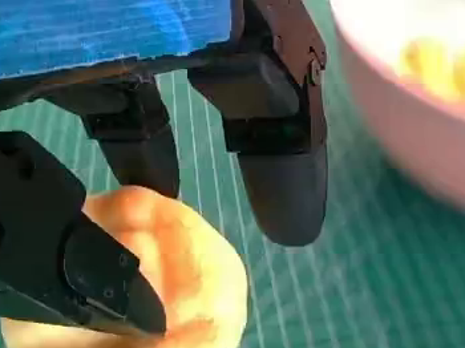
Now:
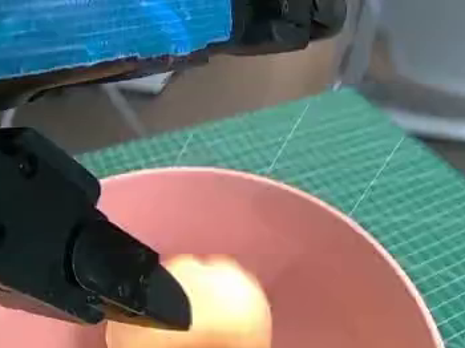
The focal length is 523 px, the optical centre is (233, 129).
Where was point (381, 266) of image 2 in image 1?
out of view
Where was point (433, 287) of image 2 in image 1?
out of view
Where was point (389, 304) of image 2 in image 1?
out of view
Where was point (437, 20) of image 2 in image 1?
out of view
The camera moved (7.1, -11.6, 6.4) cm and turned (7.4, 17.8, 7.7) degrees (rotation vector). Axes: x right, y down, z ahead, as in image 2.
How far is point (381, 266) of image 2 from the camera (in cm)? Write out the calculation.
In image 1: out of view, so can't triangulate
Depth by eye ~ 22.8 cm
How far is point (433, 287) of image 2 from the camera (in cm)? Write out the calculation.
In image 1: out of view, so can't triangulate
Depth by eye ~ 32.2 cm
